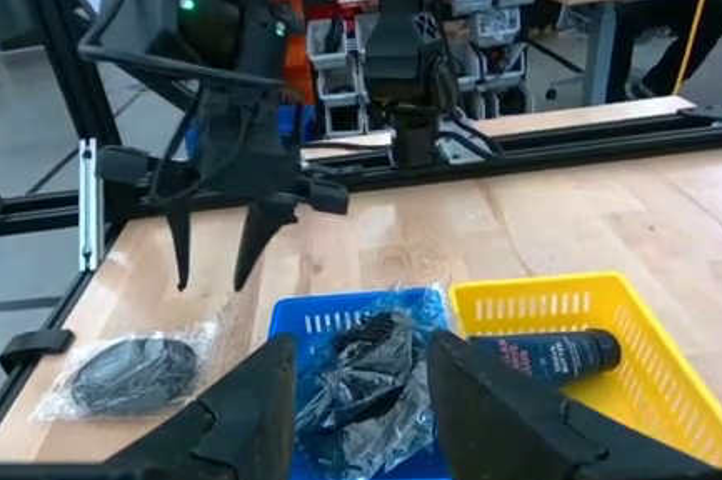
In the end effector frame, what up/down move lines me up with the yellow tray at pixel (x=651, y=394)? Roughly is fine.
Shift 12 cm down to line up.

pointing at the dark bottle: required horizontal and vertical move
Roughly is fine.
Just 15 cm to the right and 12 cm down.

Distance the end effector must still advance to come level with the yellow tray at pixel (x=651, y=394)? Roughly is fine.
I'd say 16 cm.

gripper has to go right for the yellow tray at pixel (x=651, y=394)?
yep

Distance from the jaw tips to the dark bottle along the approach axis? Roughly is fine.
About 19 cm along the axis.

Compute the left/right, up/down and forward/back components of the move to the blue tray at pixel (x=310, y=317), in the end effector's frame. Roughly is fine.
In the end effector's own frame, reaching the blue tray at pixel (x=310, y=317) takes a move of 1 cm to the left, 12 cm down and 25 cm forward.

